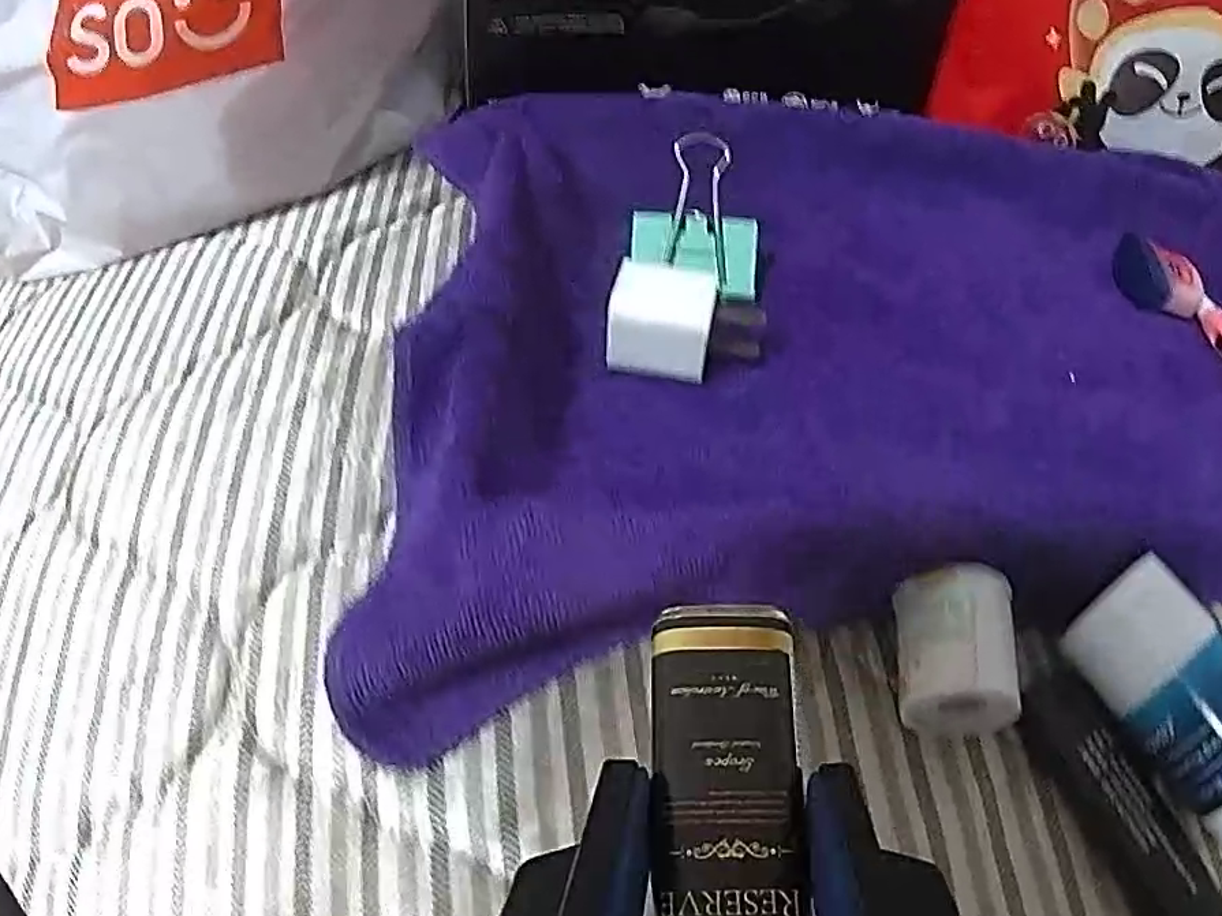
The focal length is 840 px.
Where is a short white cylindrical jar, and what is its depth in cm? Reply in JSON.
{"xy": [955, 651], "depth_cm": 18.0}
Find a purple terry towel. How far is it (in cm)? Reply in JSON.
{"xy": [877, 392], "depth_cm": 25.3}
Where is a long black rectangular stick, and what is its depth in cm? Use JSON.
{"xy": [1129, 829], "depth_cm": 17.6}
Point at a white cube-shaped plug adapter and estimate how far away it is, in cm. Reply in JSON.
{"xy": [661, 324], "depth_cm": 22.4}
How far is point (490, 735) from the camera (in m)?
0.184
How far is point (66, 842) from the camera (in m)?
0.149
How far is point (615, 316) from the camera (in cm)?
22.4
